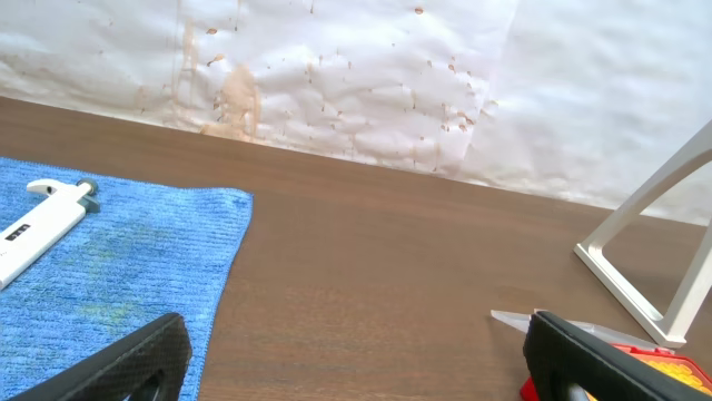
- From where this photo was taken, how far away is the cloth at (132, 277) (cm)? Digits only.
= 30.6
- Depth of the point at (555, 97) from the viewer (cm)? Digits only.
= 59.8
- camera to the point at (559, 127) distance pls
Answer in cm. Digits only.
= 62.3
